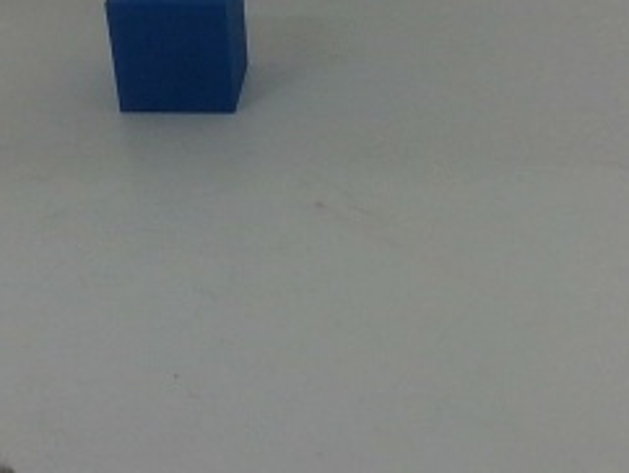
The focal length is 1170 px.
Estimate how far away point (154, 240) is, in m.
0.44
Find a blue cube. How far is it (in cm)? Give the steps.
Pixel: (175, 3)
Edges: (110, 35), (243, 35)
Apparent size = 243 − 110 = 133 px
True size ≈ 5.6 cm
Distance = focal length × true size / apparent size = 1170 × 5.6 / 133 = 49.3 cm
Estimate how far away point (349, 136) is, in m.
0.50
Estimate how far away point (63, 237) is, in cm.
43.7
